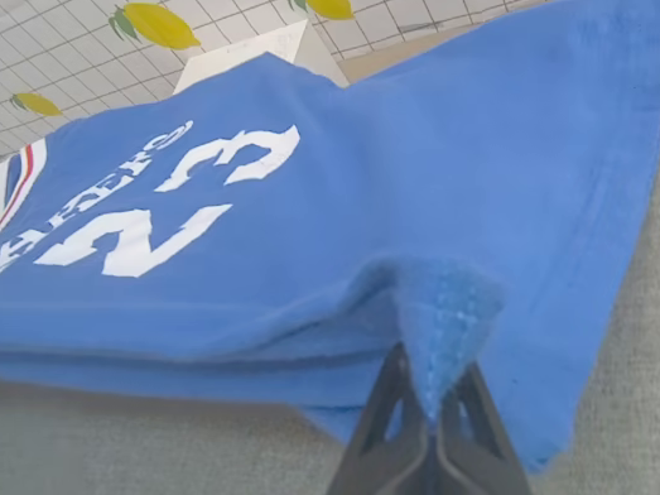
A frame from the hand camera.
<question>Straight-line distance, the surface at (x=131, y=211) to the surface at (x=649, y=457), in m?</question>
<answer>0.272 m.</answer>
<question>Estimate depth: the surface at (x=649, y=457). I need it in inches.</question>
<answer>6.3 in.</answer>
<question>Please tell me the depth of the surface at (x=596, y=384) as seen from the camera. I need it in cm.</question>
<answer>18.1 cm.</answer>
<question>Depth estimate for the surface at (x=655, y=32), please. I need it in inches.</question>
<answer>9.8 in.</answer>
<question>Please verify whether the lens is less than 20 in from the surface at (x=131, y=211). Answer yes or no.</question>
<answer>Yes.</answer>
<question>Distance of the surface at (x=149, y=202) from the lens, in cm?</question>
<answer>33.8 cm.</answer>
